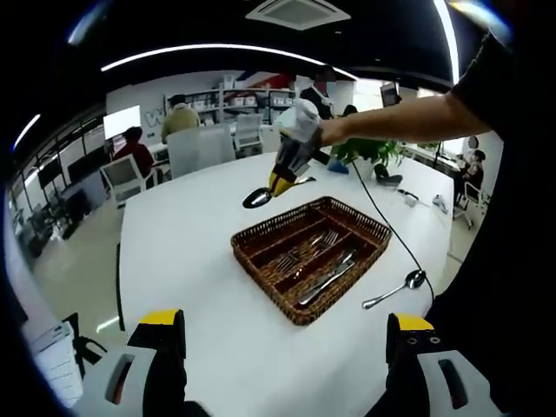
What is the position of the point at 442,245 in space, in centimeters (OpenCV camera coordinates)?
(52.8, 6.7, 46.6)

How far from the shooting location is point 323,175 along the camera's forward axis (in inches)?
34.75

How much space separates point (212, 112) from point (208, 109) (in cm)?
31.6

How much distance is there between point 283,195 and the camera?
0.689 m

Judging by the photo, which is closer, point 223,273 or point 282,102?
point 223,273

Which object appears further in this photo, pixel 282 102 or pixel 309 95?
pixel 282 102

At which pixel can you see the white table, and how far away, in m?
(183,252), 0.430 m

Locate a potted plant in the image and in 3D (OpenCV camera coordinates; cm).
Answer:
(369,152), at (36.6, -33.4, 73.0)

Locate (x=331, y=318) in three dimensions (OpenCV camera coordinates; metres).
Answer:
(0.079, 0.172, 0.306)

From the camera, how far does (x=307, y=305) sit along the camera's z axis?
0.317 meters

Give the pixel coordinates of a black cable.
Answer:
[383,217]

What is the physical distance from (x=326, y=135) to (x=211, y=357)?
456 mm

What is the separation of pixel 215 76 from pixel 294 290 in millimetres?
5639

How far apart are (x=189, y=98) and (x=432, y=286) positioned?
219.57 inches

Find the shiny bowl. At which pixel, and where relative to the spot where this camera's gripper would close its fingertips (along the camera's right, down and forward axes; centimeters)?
(258, 197), offset (-5.9, -10.8, 24.2)

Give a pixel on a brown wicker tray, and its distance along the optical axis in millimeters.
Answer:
(263, 280), 320 millimeters

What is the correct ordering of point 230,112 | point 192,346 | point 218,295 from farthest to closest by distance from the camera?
point 230,112 > point 218,295 > point 192,346

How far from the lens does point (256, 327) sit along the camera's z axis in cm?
28.8

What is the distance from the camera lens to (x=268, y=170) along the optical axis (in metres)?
0.917

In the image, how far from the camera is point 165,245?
0.446 meters

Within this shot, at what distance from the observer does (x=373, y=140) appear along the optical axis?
0.679 meters

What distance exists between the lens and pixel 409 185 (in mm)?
873
